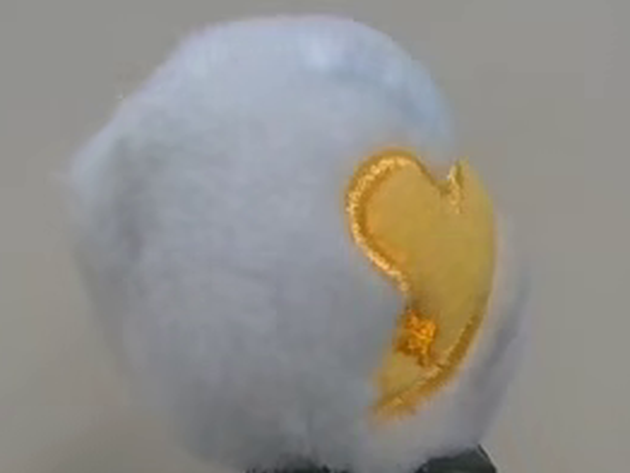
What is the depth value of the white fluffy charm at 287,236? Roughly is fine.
8 centimetres
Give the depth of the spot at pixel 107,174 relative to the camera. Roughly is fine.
9 centimetres
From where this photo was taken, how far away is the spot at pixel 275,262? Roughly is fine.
8 centimetres
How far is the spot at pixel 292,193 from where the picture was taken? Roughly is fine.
8 centimetres
